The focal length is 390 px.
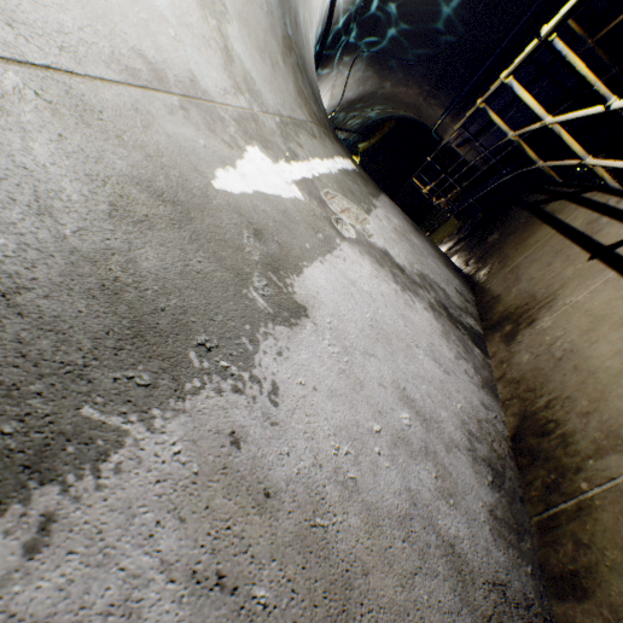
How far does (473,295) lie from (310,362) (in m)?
2.98

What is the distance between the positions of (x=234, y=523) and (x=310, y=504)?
0.66 ft

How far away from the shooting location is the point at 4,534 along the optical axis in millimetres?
529

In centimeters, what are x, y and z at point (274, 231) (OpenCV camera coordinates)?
(-15, -35, 166)

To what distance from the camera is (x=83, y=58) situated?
1323 mm

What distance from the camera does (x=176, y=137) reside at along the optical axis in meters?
1.53

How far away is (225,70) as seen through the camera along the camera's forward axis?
2.30 m

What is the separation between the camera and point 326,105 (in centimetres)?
872

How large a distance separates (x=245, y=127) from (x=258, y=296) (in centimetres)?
135

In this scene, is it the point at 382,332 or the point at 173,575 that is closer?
the point at 173,575

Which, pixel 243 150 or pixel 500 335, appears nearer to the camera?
pixel 243 150

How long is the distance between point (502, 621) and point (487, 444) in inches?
29.2

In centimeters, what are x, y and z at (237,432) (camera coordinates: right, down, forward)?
(-16, 27, 87)

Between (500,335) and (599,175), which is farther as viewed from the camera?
(599,175)

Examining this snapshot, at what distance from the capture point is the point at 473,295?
12.2ft

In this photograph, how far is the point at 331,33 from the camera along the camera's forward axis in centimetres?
614

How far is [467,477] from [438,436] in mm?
167

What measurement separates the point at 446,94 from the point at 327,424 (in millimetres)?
9368

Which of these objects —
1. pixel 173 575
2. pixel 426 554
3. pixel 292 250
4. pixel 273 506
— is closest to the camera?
pixel 173 575

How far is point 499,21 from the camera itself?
655cm

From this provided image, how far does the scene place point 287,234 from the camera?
1728 millimetres

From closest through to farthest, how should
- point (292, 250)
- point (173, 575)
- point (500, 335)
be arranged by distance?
point (173, 575)
point (292, 250)
point (500, 335)

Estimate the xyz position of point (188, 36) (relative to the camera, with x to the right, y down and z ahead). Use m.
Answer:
(-0.64, -1.45, 2.04)
